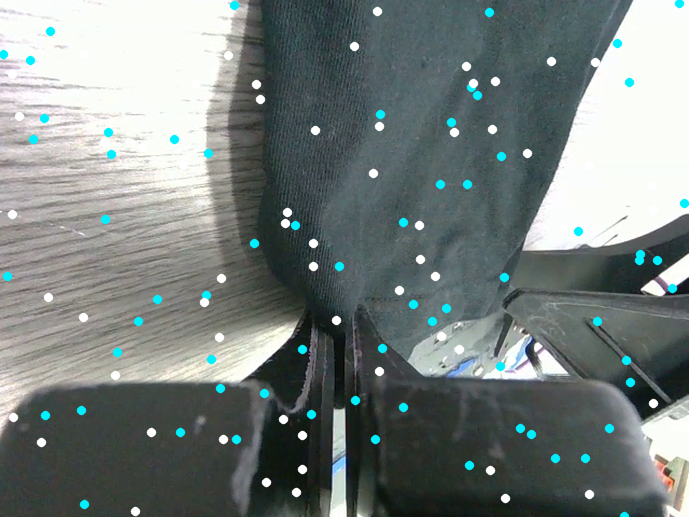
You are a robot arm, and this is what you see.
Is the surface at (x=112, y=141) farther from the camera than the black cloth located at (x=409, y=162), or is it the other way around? black cloth located at (x=409, y=162)
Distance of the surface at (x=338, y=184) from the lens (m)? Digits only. 0.110
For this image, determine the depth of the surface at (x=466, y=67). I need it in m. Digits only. 0.144
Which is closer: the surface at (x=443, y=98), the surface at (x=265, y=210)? surface at (x=265, y=210)
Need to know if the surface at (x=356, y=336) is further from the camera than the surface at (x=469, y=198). No
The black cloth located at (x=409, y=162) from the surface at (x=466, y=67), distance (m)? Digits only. 0.039
